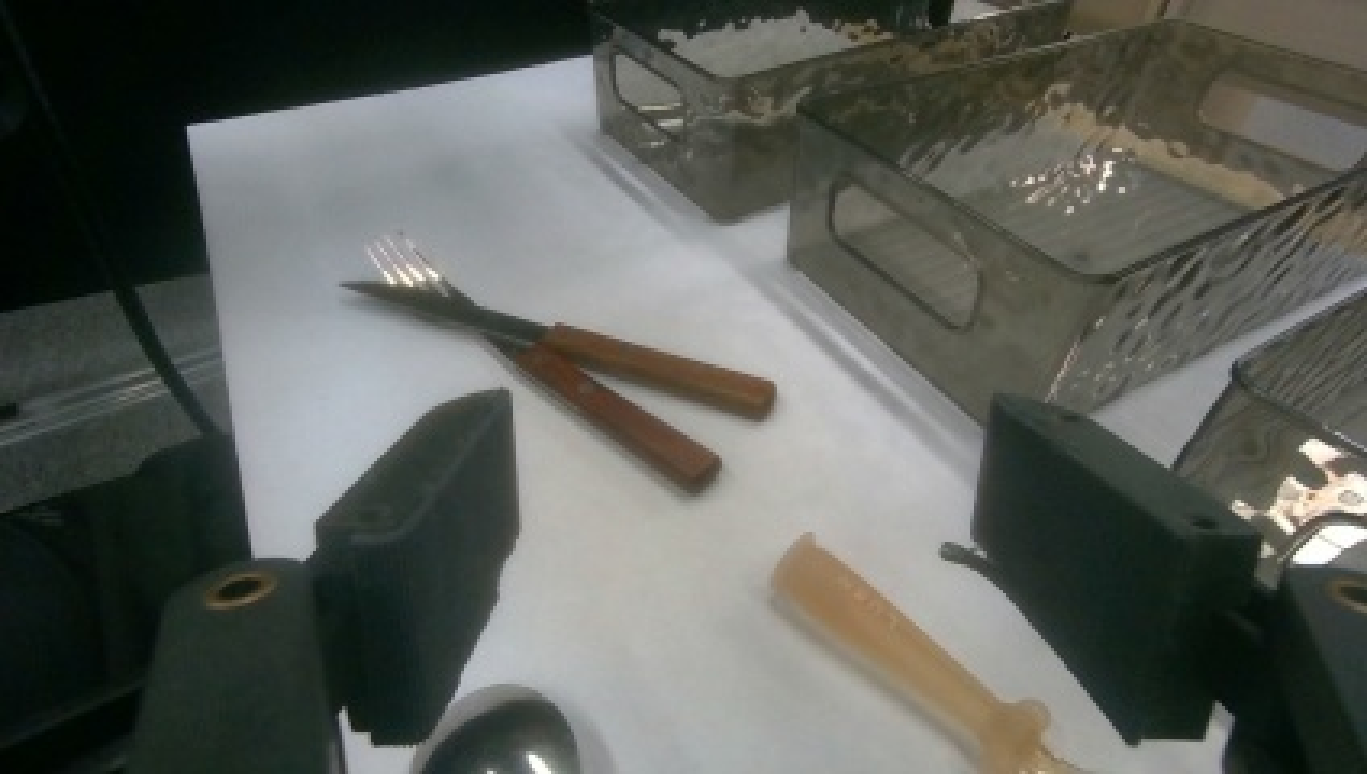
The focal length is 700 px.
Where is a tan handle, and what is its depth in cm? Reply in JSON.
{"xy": [733, 391], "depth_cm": 26.7}
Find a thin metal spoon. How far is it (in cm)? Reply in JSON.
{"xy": [511, 736], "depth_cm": 17.3}
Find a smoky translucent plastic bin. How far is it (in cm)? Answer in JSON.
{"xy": [1078, 201], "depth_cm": 38.7}
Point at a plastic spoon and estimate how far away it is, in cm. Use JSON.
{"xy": [843, 604], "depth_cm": 19.7}
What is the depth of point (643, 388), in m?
0.282
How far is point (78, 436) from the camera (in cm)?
111.4
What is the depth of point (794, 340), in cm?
30.5
